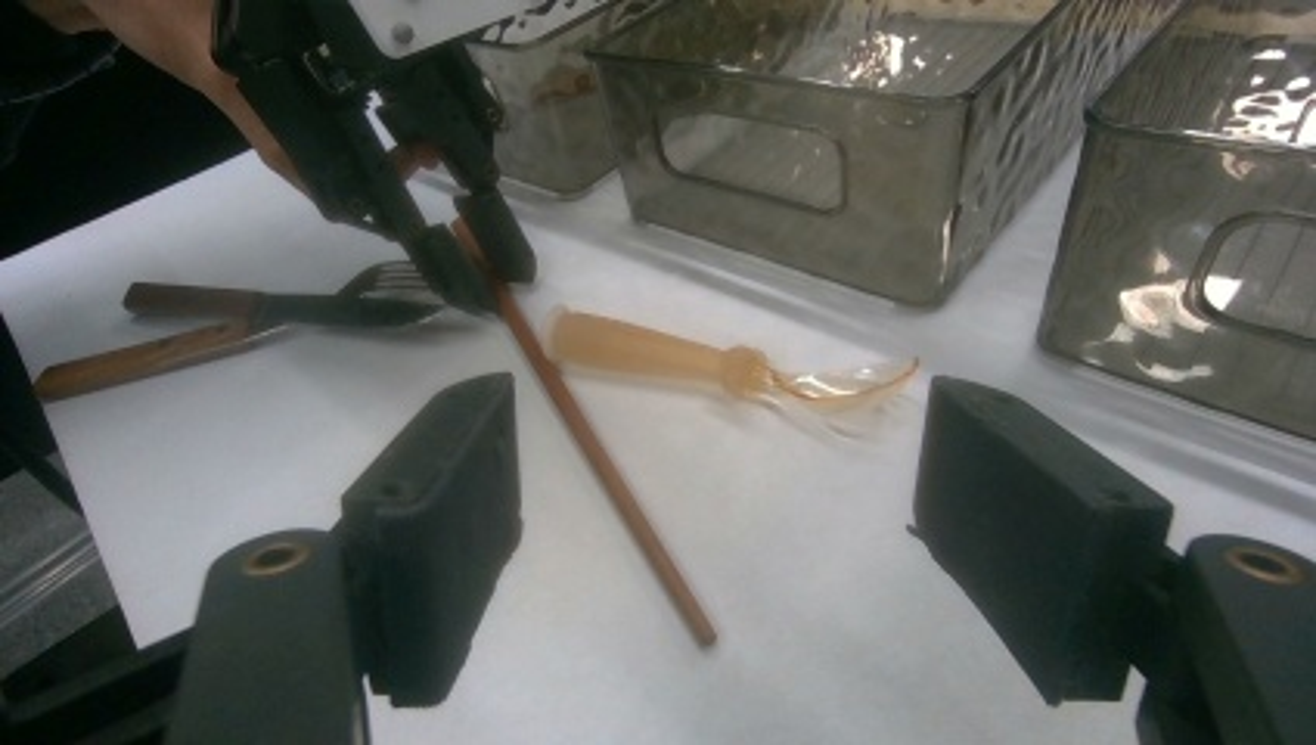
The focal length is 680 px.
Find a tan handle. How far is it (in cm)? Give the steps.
Location: (597, 343)
Edge pixels: (551, 333), (765, 373)
Apparent size = √((765 - 551)² + (373 - 333)²) = 218 px
Actual size ≈ 8.0 cm
Distance from the camera = focal length × actual size / apparent size = 680 × 8.0 / 218 = 25.0 cm
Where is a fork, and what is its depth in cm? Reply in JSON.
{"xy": [113, 367], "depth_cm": 29.5}
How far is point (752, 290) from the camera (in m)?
0.262
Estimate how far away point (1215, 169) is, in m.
0.149
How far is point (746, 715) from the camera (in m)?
0.154
